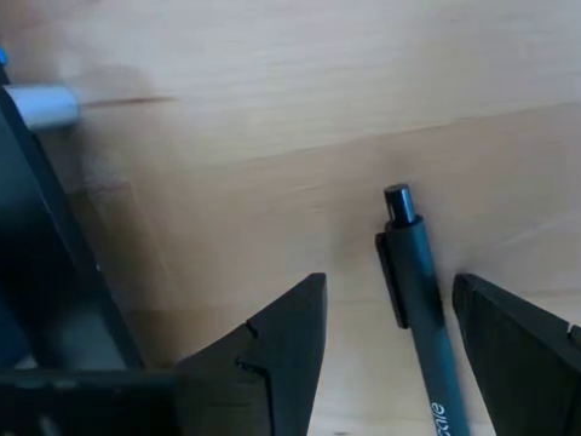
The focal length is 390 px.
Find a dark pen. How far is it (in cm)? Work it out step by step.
Position in the image: (418, 302)
Edges: (395, 319), (442, 307)
Apparent size = sqrt((442 - 395)^2 + (319 - 307)^2) = 49 px
Physical size: about 1.2 cm
Depth = focal length * physical size / apparent size = 390 * 1.2 / 49 = 9.6 cm
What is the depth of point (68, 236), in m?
0.100
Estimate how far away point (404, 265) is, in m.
0.096
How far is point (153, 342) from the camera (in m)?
0.127
